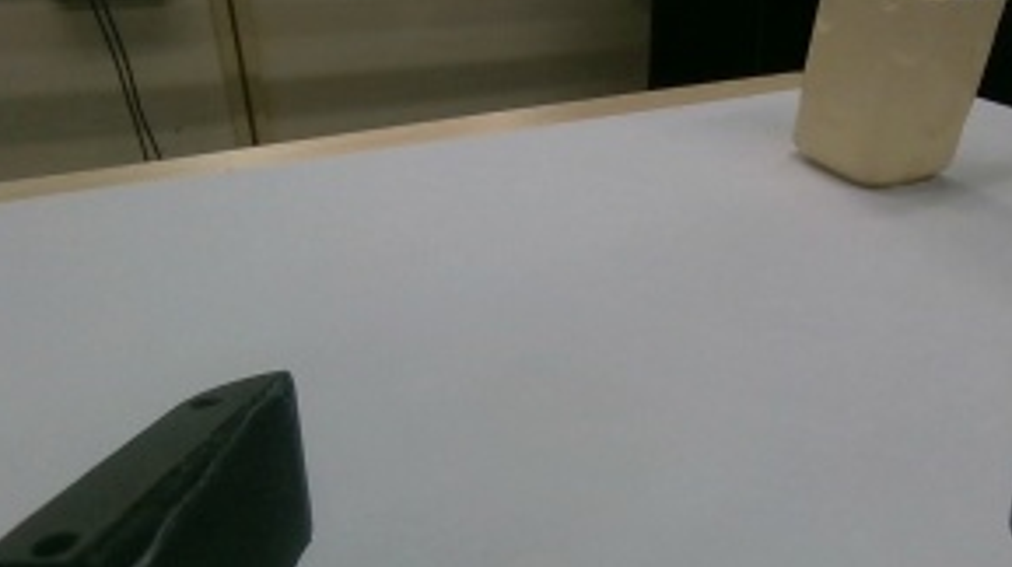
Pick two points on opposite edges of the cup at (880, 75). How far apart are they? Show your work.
Actual span ≈ 10.0 cm
Edge pixels: (809, 58), (976, 100)
Span in the image = sqrt((976 - 809)^2 + (100 - 58)^2) = 172 px
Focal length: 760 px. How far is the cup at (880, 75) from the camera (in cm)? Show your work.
Distance = focal length * actual span / span in the image = 760 * 10.0 / 172 = 44.2 cm
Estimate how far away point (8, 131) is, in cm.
118.6
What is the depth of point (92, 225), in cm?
35.1
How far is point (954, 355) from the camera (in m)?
0.31
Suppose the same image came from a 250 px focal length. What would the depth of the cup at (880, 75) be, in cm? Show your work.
Distance = focal length * actual span / span in the image = 250 * 10.0 / 172 = 14.5 cm
